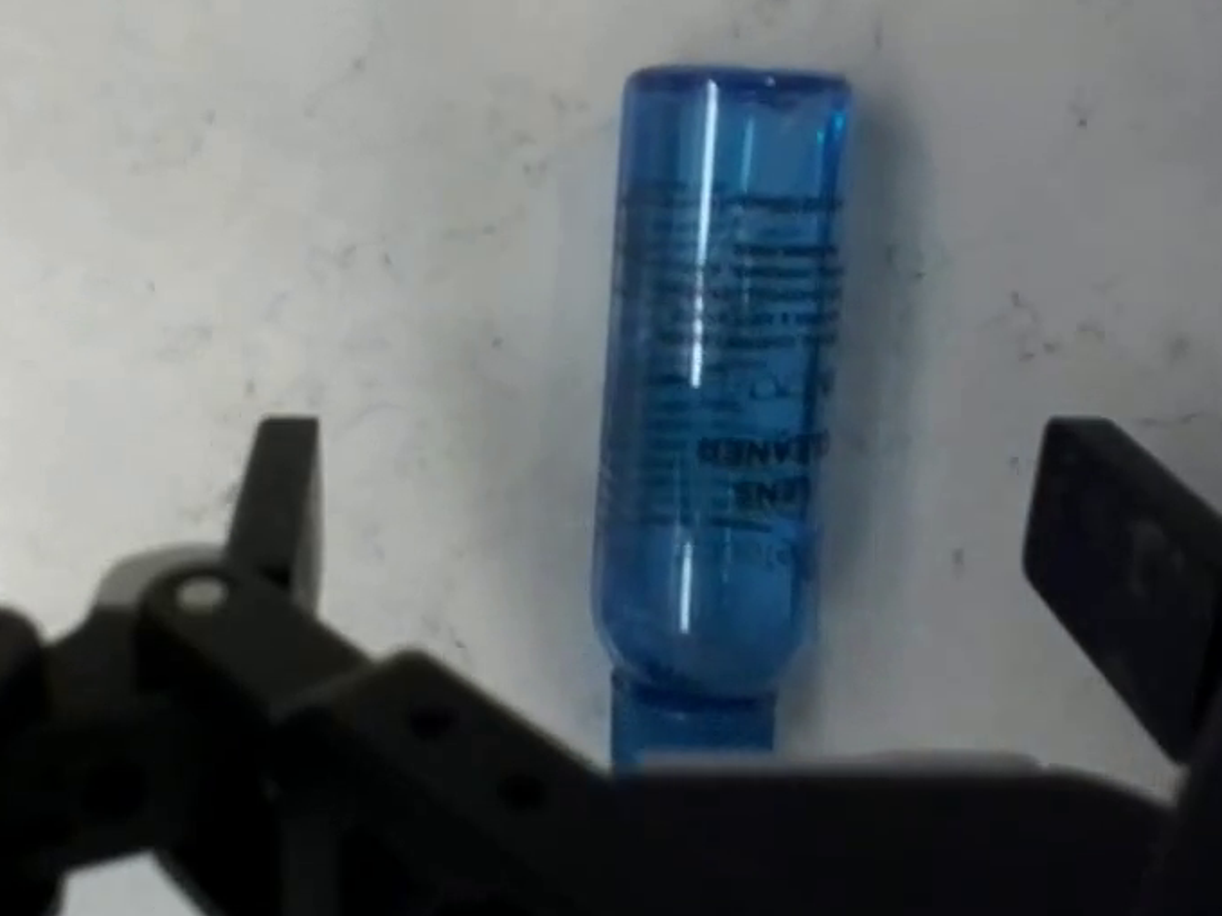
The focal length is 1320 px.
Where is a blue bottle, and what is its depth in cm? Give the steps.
Pixel: (722, 332)
Endpoints: (602, 413), (825, 427)
Span in the image = sqrt((825 - 602)**2 + (427 - 413)**2) = 223 px
Actual span ~ 3.0 cm
Depth = focal length * actual span / span in the image = 1320 * 3.0 / 223 = 17.8 cm
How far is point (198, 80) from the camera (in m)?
0.196
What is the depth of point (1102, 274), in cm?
20.4
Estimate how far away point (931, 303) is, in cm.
20.3
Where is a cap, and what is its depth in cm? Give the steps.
Pixel: (673, 724)
Endpoints: (612, 721), (774, 730)
Span in the image = sqrt((774 - 612)**2 + (730 - 721)**2) = 162 px
Actual span ~ 2.3 cm
Depth = focal length * actual span / span in the image = 1320 * 2.3 / 162 = 18.7 cm
